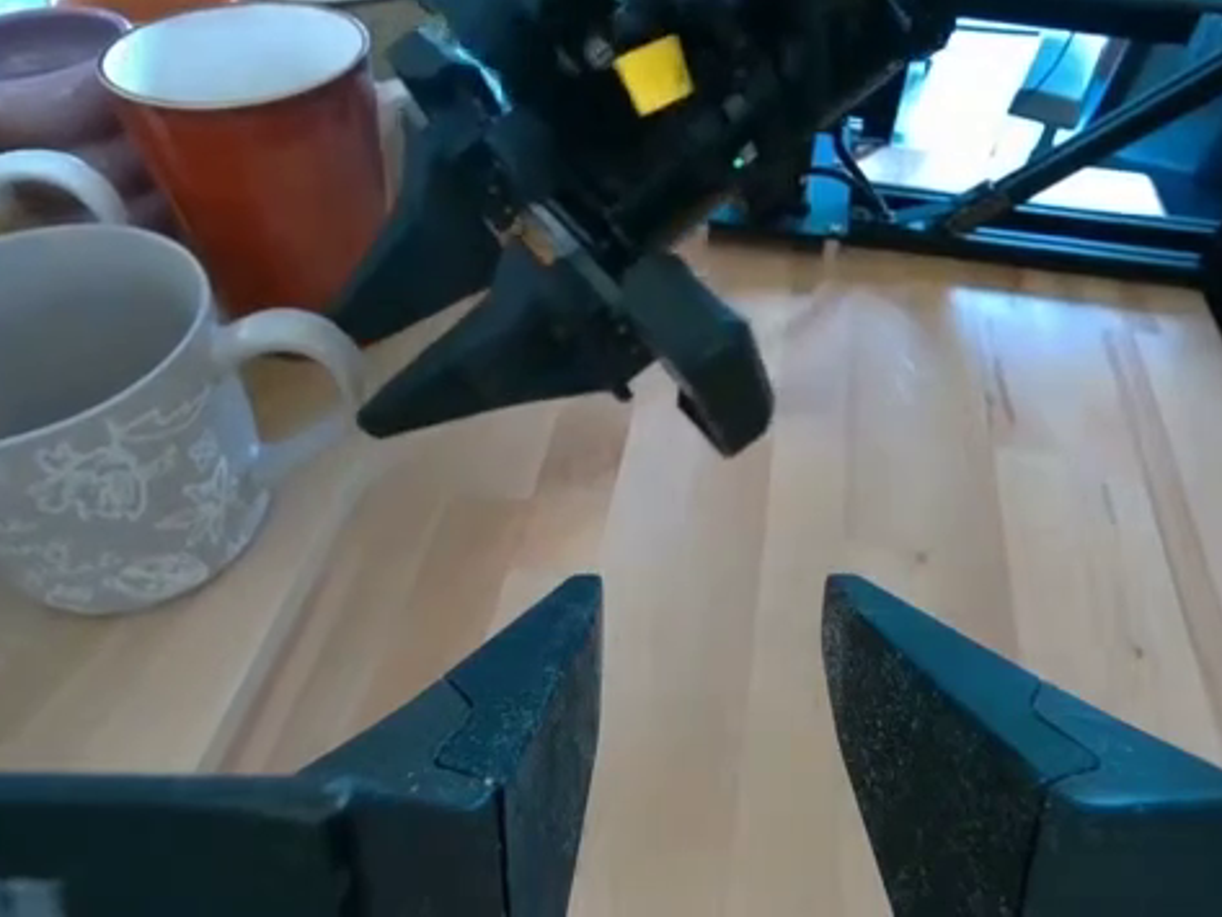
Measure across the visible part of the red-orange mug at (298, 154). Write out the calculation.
Actual size ≈ 7.7 cm
Edge pixels: (155, 175), (380, 143)
Size in the image = √((380 - 155)² + (175 - 143)²) = 227 px
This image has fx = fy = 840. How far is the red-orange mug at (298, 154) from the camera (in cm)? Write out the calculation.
Distance = focal length · actual size / size in the image = 840 · 7.7 / 227 = 28.5 cm
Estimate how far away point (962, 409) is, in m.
0.57
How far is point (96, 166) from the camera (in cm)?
30.6
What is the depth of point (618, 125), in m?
0.23
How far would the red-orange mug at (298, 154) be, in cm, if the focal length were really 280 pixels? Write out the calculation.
Distance = focal length · actual size / size in the image = 280 · 7.7 / 227 = 9.5 cm
